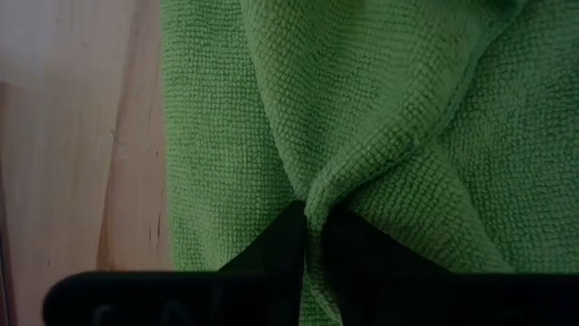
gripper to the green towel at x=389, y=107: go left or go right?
right
